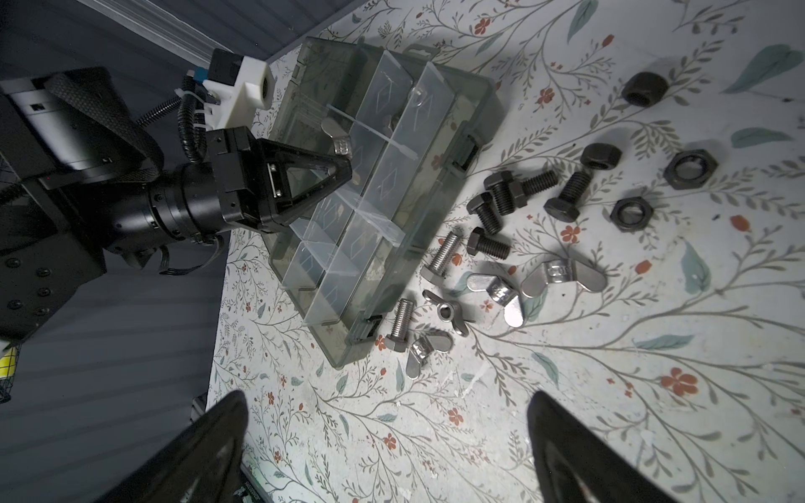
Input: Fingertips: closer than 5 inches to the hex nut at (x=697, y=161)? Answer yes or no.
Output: no
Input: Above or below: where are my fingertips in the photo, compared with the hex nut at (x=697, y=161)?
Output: below
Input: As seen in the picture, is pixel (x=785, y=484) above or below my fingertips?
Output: below
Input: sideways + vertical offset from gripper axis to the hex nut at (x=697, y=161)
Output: right: 7.7 inches / up: 2.0 inches
